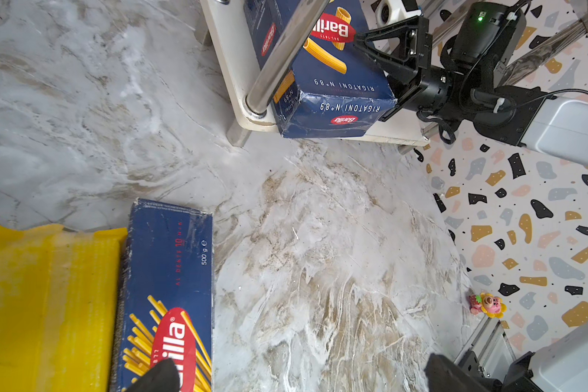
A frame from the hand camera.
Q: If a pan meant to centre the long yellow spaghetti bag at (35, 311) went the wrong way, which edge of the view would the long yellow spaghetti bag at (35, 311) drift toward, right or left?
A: left
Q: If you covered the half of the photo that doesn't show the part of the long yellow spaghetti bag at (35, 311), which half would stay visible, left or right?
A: left
